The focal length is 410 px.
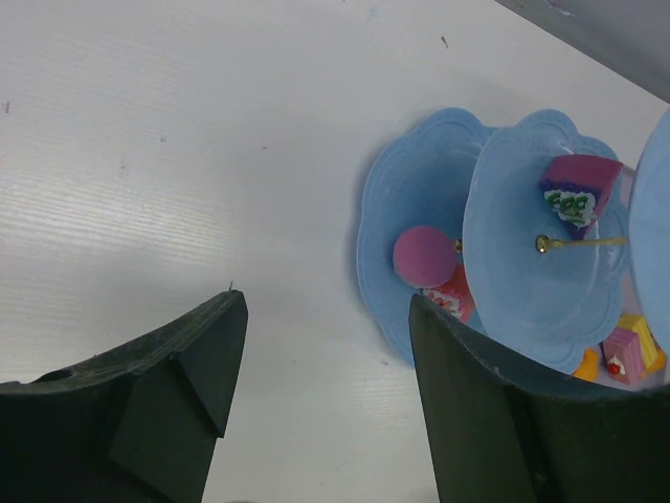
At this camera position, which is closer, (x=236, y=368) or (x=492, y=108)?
(x=236, y=368)

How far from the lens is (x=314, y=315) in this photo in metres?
0.352

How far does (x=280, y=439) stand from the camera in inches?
13.42

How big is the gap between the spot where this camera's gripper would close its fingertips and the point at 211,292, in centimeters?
18.9

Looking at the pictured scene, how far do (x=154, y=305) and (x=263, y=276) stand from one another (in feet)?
0.273

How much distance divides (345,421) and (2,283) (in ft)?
0.916

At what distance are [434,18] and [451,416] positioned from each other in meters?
0.420

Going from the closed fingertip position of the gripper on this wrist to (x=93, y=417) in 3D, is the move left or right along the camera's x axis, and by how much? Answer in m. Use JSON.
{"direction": "left", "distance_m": 0.031}

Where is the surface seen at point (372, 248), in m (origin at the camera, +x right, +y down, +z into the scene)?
(0.029, -0.006, 0.364)

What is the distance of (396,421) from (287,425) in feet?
0.365

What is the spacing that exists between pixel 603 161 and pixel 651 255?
11.7cm

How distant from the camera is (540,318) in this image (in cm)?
32.8

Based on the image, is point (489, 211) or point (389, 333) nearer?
point (489, 211)

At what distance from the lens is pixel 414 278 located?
0.358 m

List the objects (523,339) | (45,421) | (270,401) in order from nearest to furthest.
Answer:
(45,421)
(523,339)
(270,401)

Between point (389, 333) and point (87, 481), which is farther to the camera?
point (389, 333)

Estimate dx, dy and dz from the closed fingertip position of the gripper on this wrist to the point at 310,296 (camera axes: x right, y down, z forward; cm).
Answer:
(-2.0, 1.8, 20.0)

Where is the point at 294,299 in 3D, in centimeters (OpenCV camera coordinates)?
(-3.8, 3.6, 34.3)

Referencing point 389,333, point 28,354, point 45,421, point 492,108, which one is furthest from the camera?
point 492,108

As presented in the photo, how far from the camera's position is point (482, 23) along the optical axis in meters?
0.431

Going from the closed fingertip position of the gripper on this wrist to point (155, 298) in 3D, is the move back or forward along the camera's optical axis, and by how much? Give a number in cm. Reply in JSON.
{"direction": "forward", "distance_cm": 14.6}

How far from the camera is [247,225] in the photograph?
32.5cm

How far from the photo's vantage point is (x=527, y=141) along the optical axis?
30.8 centimetres

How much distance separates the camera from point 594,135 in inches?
20.44

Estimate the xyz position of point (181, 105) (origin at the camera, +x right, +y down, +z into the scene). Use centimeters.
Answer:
(-11.7, -11.1, 30.1)

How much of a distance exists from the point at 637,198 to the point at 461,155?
0.208 meters

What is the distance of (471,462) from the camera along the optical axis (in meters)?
0.077
